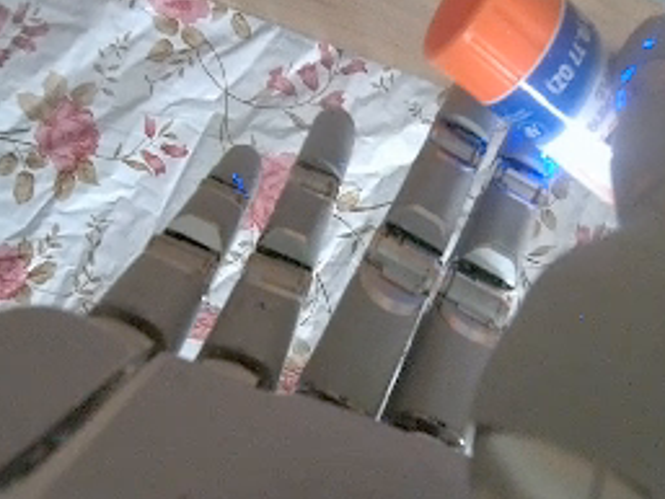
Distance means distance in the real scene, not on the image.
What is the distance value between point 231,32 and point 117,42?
0.328 feet

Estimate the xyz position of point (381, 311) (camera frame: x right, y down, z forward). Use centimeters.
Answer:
(1.0, 1.2, 11.6)

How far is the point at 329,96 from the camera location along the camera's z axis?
0.548 metres

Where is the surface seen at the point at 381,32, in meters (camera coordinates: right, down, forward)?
(0.042, -0.165, 0.477)

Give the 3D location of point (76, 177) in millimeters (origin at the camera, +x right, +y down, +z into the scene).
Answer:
(-225, -59, 533)

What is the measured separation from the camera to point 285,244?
0.128 metres

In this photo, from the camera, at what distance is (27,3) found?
529 mm

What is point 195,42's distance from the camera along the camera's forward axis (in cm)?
54.0

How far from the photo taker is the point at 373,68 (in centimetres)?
55.1

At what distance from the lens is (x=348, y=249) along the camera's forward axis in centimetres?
55.4

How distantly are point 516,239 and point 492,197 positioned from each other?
0.034 ft

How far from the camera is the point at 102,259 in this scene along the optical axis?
0.535 metres

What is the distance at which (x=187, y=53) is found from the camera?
53.8 cm

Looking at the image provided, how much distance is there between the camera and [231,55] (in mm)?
542
